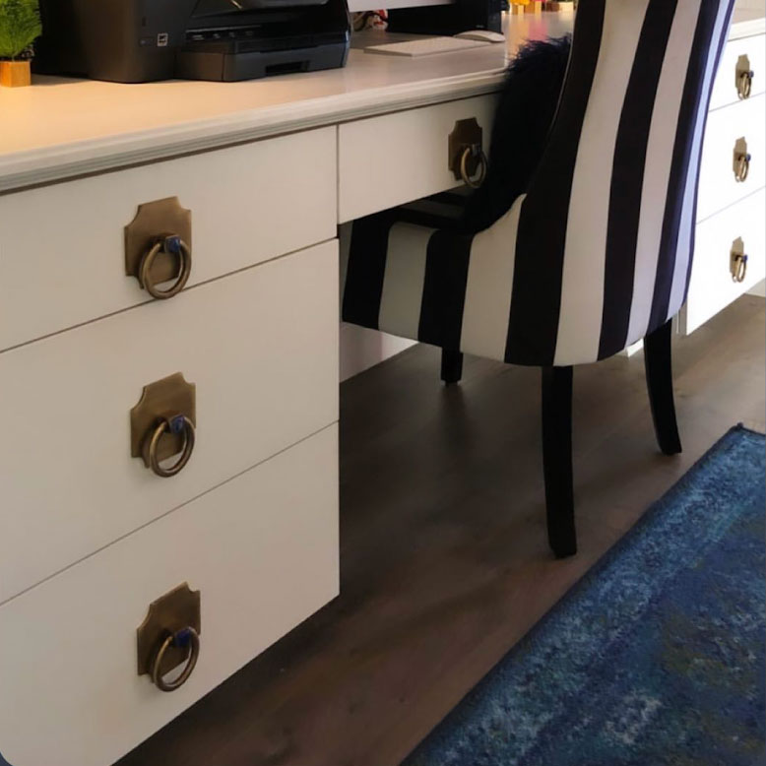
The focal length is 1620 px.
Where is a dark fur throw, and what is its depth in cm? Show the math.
Position in the image: (520, 128)
Edges: (478, 230), (553, 39)
Apparent size = sqrt((553 - 478)^2 + (230 - 39)^2) = 205 px
Actual size ≈ 39.5 cm
Distance from the camera = focal length * actual size / apparent size = 1620 * 39.5 / 205 = 312.1 cm
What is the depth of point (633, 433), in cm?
400.2
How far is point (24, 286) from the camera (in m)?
2.341
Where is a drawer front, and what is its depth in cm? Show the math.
Position in the image: (403, 155)
Edges: (340, 192), (495, 99)
Apparent size = sqrt((495 - 340)^2 + (192 - 99)^2) = 181 px
Actual size ≈ 32.5 cm
Distance from the camera = focal length * actual size / apparent size = 1620 * 32.5 / 181 = 290.9 cm
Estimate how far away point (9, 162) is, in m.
2.265
